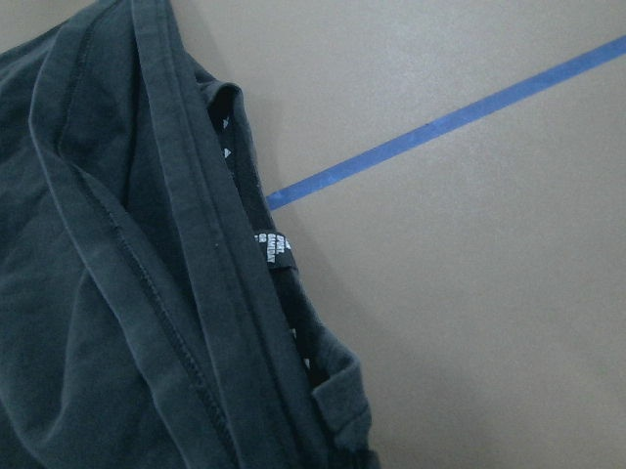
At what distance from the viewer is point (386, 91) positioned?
0.843 ft

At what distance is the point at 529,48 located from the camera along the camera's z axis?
0.243m

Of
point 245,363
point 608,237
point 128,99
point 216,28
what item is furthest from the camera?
point 216,28

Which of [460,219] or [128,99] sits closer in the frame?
[460,219]

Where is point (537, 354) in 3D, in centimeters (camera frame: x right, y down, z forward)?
(9.2, 5.0, 18.6)

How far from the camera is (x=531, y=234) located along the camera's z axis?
0.206 meters

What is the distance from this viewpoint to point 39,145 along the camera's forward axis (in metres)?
0.254

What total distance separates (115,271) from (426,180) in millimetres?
158

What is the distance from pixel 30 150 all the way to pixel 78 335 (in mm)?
134

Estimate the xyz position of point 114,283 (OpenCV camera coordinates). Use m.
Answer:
(-0.093, 0.024, 0.210)

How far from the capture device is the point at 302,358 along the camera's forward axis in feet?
0.598

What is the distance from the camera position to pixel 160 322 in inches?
7.66

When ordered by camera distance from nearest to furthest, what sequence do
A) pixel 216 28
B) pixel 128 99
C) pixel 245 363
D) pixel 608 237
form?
1. pixel 245 363
2. pixel 608 237
3. pixel 128 99
4. pixel 216 28

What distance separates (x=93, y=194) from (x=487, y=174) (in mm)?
206

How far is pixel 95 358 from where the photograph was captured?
20.9 centimetres

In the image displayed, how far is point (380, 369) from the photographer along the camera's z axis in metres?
0.200

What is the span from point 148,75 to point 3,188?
0.395ft

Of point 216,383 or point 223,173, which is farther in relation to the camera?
point 223,173

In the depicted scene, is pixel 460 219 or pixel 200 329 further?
pixel 460 219

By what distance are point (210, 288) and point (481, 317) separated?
11.7cm

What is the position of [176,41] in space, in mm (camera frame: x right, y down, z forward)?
(-75, -105, 248)

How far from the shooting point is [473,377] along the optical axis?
0.189m

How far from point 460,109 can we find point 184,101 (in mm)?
142
